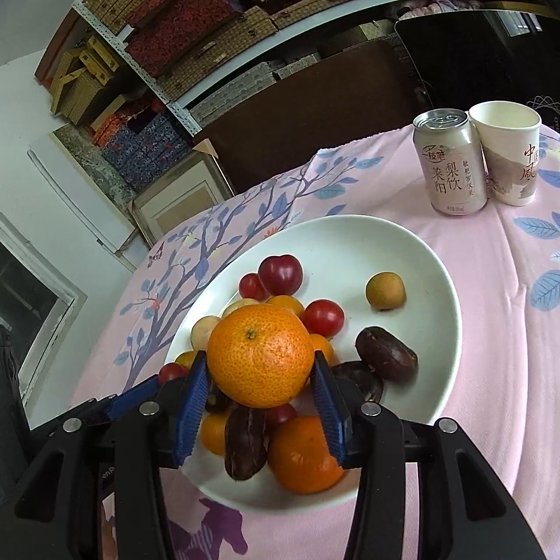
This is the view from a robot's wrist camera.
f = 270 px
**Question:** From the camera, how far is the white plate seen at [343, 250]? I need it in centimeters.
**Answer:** The white plate seen at [343, 250] sits about 24.2 centimeters away.

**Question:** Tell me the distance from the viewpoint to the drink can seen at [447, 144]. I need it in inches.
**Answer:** 6.0 inches, roughly.

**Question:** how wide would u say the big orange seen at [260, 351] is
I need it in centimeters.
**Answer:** Just about 4.5 centimeters.

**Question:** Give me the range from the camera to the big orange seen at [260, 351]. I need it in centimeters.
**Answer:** Somewhere near 10.6 centimeters.

